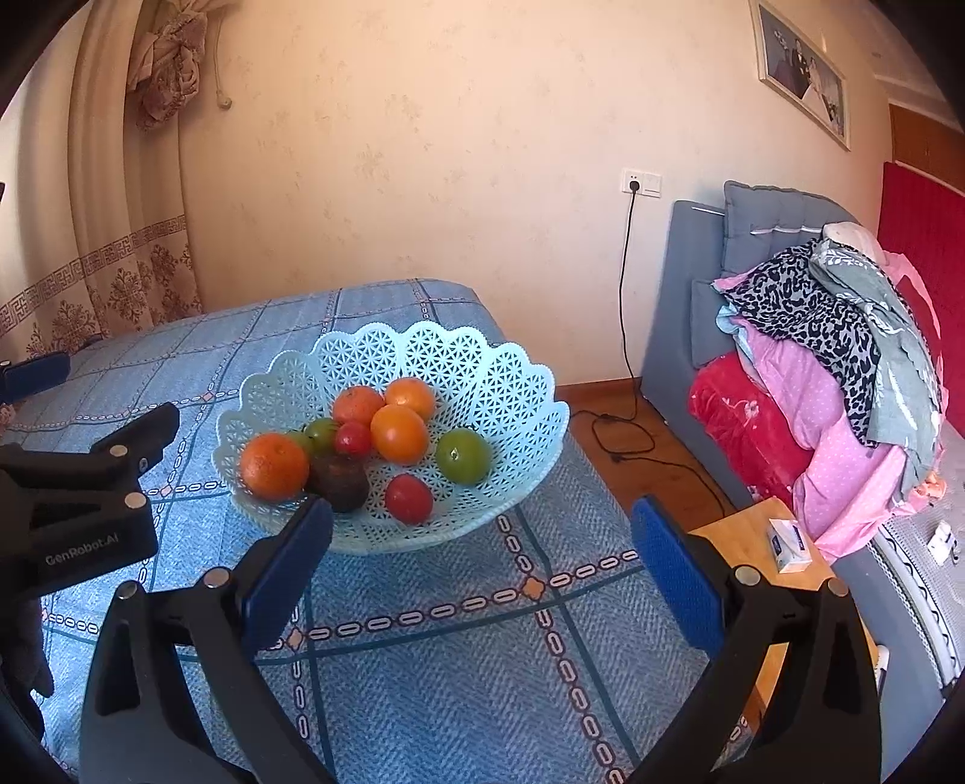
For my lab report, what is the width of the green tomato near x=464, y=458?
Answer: Around 3.3 centimeters
